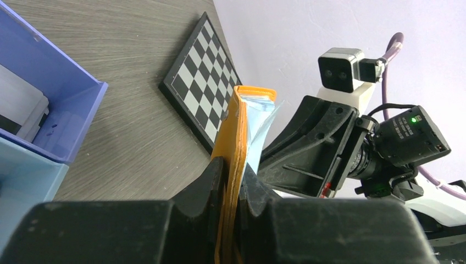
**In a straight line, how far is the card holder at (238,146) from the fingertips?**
4.2 cm.

